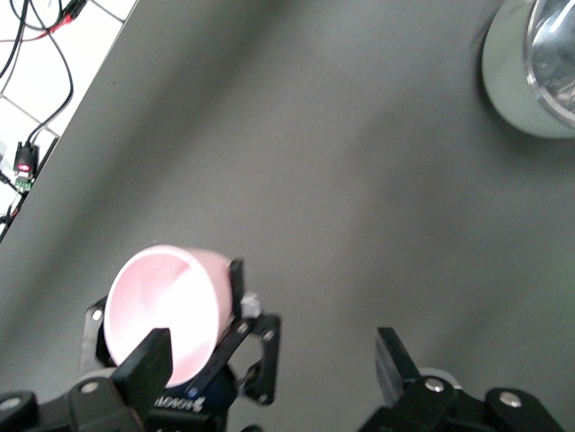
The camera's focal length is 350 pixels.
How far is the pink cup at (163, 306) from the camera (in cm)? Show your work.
Real size ≈ 8.6 cm
Edges: (112, 285), (223, 332)
Size in pixels = √((223 − 112)² + (332 − 285)²) = 121 px
Depth = focal length × real size ÷ size in pixels = 350 × 8.6 ÷ 121 = 24.9 cm
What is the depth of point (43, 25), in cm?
59.0
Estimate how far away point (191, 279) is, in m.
0.272
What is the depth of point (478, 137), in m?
0.571
